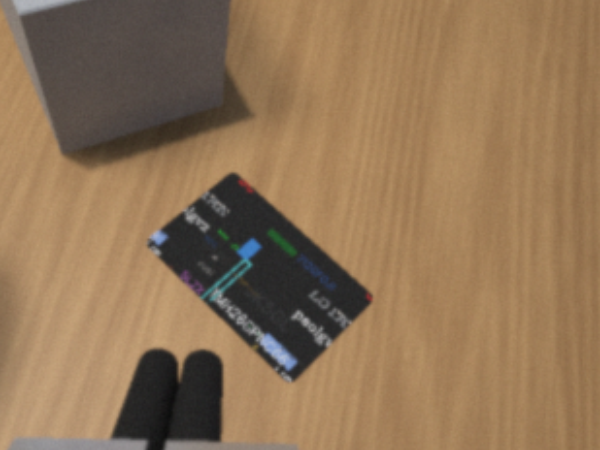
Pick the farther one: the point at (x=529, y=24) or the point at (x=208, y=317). point at (x=529, y=24)
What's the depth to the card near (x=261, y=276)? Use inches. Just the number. 10.6
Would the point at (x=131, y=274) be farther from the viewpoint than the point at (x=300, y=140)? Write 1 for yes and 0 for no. 0
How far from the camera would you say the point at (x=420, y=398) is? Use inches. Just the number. 10.1
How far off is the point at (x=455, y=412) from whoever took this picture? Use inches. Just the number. 10.0
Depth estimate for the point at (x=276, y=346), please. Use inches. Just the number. 10.0
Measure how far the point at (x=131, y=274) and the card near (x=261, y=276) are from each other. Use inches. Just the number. 2.1
